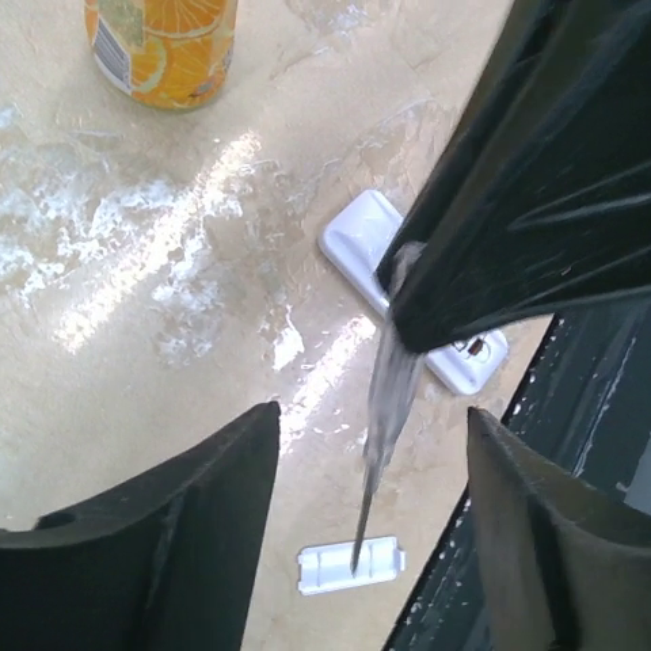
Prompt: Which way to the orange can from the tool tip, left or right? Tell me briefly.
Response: Left, that's it.

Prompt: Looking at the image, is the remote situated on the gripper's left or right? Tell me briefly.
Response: Left, that's it.

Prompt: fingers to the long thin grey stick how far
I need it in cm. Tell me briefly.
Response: Estimated at 1.1 cm.

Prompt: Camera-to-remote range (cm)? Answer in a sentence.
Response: That's 28.7 cm.

